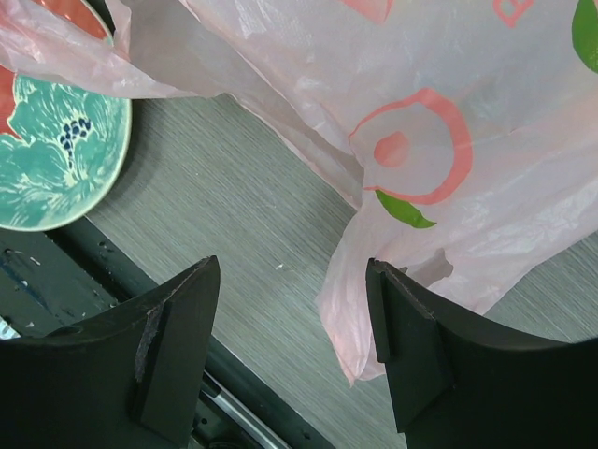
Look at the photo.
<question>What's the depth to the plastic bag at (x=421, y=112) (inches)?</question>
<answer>7.2</answer>
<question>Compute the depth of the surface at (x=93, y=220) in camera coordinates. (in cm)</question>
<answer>34.8</answer>
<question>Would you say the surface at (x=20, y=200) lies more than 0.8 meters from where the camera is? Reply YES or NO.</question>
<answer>NO</answer>
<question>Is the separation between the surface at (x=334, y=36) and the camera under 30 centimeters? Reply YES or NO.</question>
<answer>YES</answer>
